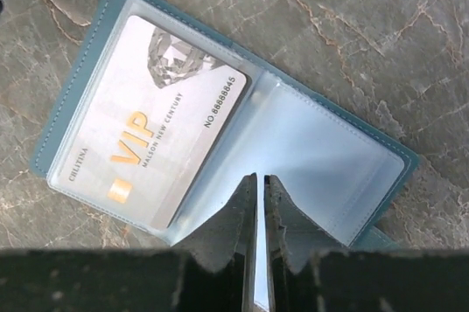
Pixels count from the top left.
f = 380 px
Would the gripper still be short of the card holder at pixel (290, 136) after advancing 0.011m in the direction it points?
Yes.
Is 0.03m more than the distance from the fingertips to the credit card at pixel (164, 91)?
No.
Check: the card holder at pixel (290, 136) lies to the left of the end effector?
No.
